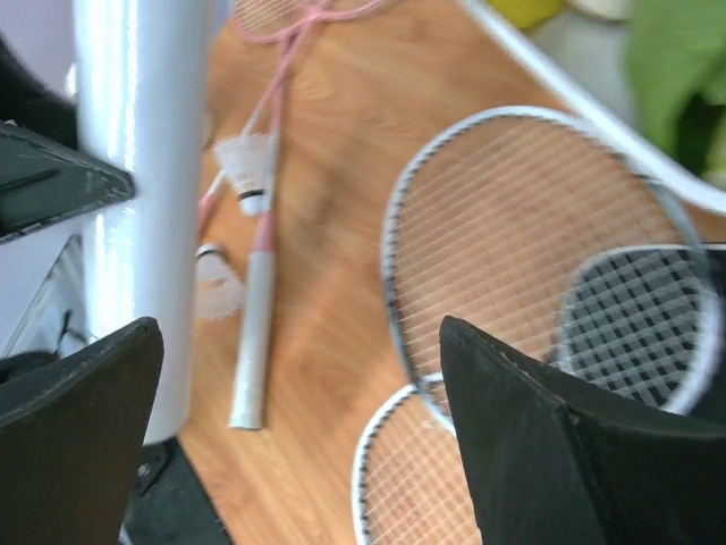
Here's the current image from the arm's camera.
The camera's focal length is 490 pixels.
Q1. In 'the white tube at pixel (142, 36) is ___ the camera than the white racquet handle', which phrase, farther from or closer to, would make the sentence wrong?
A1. farther from

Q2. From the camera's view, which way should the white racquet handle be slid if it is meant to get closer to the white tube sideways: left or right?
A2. left

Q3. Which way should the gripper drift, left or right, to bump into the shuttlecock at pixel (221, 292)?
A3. left

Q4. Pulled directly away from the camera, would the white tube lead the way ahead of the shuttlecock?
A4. no

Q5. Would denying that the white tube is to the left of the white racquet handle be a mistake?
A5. yes

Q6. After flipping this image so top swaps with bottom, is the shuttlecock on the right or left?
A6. left

